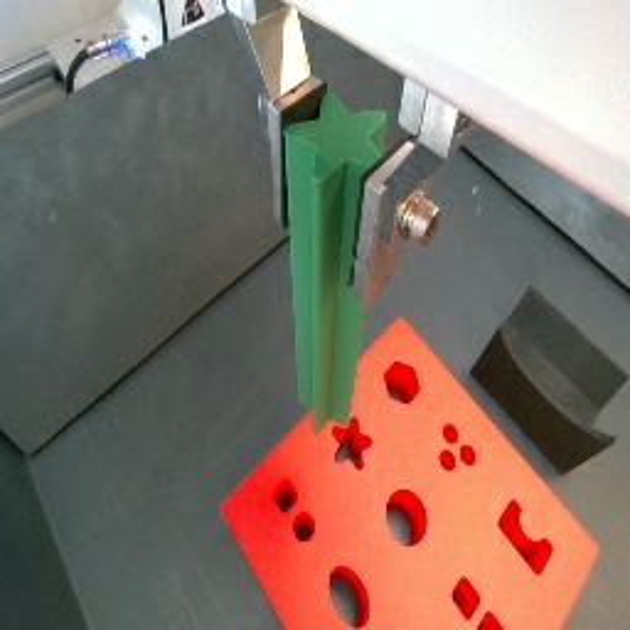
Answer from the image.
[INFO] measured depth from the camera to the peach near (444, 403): No peach in view
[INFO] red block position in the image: (417, 493)
